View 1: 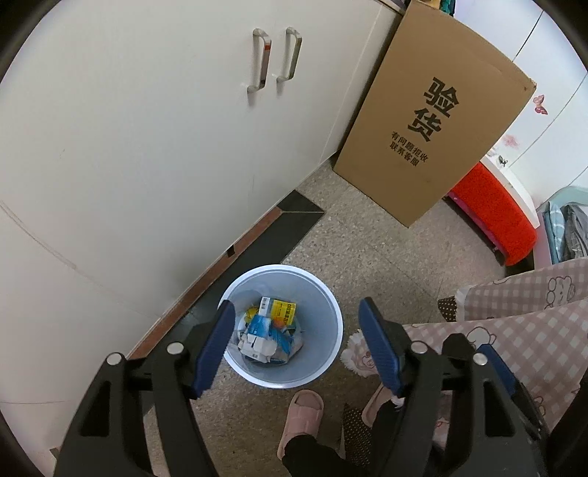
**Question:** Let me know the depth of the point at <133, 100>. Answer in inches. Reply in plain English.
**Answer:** Roughly 5.7 inches from the viewpoint.

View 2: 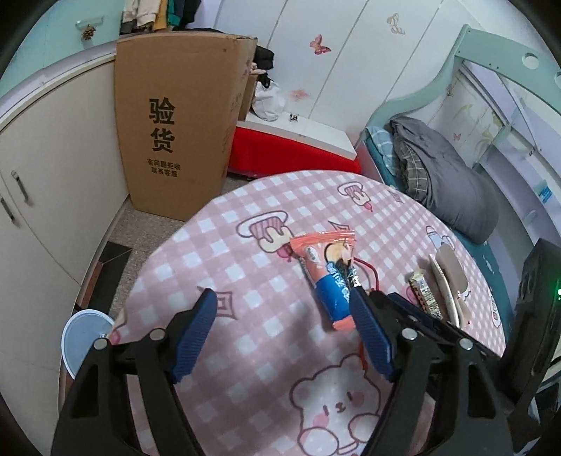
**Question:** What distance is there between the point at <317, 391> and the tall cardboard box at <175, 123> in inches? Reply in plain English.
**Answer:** Around 30.6 inches, point to point.

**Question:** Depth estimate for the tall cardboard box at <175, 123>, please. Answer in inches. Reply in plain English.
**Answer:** About 23.4 inches.

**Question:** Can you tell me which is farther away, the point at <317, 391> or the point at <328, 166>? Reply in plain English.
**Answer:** Probably the point at <328, 166>.

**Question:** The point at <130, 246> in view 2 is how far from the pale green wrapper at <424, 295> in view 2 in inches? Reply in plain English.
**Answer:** About 41.2 inches apart.

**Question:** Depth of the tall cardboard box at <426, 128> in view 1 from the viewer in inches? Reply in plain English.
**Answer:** About 22.8 inches.

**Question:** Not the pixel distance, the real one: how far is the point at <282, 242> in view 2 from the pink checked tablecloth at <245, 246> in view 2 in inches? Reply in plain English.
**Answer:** Best guess: 1.3 inches.

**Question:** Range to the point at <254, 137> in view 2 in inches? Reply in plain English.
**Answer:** Roughly 40.3 inches.

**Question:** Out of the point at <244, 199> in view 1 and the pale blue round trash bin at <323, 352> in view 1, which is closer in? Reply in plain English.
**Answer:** The pale blue round trash bin at <323, 352> in view 1 is nearer the lens.

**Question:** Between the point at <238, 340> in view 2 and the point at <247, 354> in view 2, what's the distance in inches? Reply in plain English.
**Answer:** Around 0.4 inches, point to point.

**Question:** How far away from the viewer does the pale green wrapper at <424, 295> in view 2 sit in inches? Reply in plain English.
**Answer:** It's roughly 7.6 inches from the lens.

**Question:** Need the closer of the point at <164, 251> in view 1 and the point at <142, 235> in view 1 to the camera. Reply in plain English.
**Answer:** Pretty sure it's the point at <142, 235> in view 1.

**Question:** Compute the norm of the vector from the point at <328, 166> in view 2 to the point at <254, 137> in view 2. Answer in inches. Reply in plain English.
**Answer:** My estimate is 16.9 inches.

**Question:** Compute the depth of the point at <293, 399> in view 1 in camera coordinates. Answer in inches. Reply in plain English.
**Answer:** That's 21.4 inches.

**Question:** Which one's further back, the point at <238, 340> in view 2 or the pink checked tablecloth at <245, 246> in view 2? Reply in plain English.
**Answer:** That's the pink checked tablecloth at <245, 246> in view 2.

